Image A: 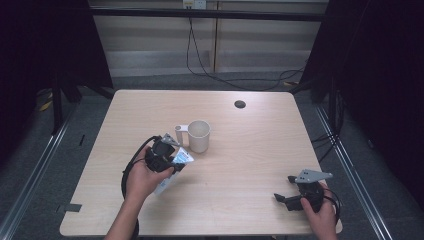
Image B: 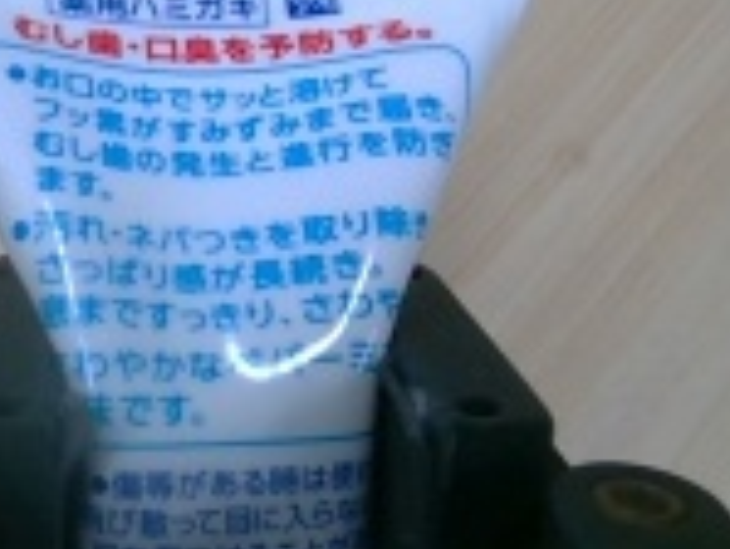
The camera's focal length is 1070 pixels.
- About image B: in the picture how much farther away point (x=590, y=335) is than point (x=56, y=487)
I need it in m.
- 0.119 m
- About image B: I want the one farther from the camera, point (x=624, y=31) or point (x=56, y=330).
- point (x=624, y=31)
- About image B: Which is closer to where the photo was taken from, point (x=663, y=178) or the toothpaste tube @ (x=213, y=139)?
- the toothpaste tube @ (x=213, y=139)
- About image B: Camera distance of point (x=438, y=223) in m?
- 0.190 m
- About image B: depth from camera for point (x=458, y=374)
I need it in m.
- 0.087 m
